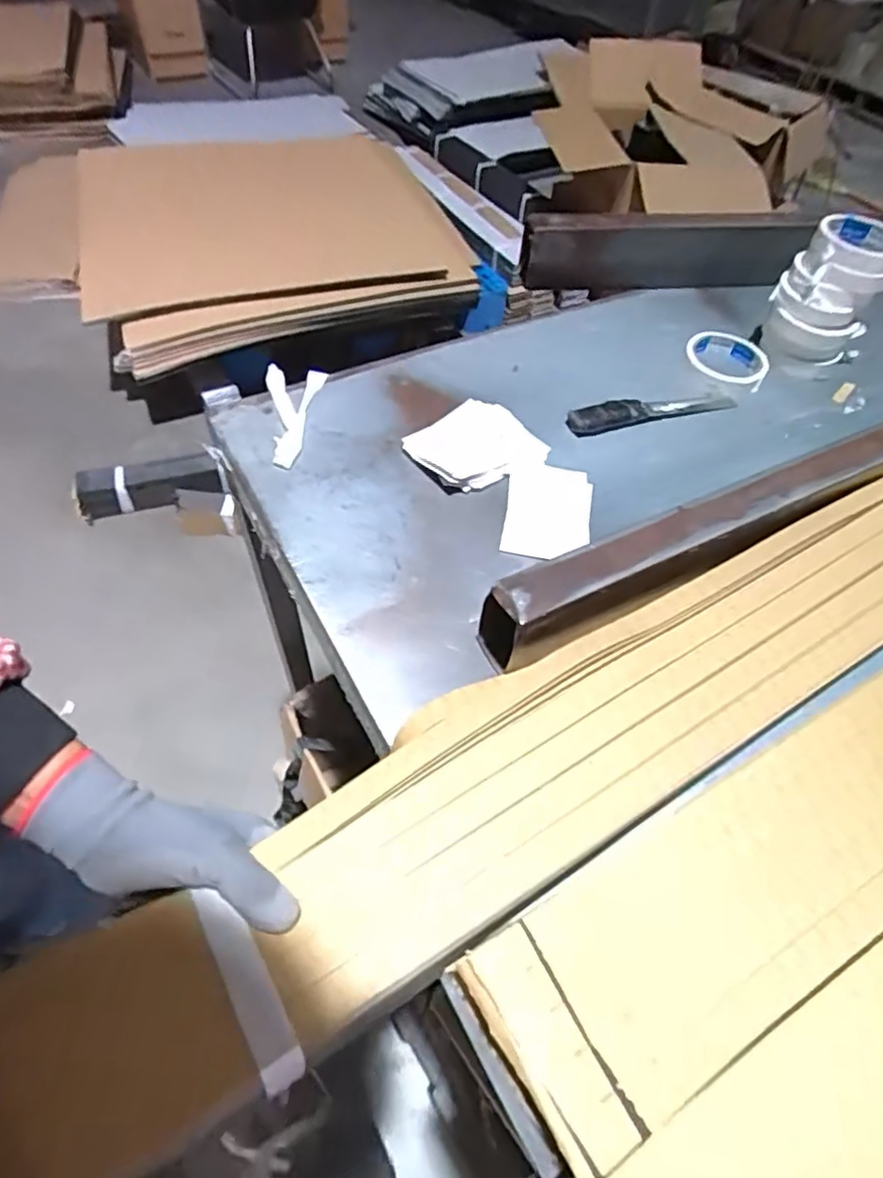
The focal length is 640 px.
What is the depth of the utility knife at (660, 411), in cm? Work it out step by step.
Opposite edges: (569, 430), (729, 398)
Real size across the view: about 17.8 cm
Size in pixels = sqrt((729 - 569)^2 + (430 - 398)^2) = 163 px
Depth = focal length * real size / size in pixels = 640 * 17.8 / 163 = 69.9 cm
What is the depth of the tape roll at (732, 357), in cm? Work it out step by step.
Opposite edges: (685, 346), (769, 370)
Real size across the view: about 10.6 cm
Size in pixels = sqrt((769 - 685)^2 + (370 - 346)^2) = 87 px
Depth = focal length * real size / size in pixels = 640 * 10.6 / 87 = 78.0 cm
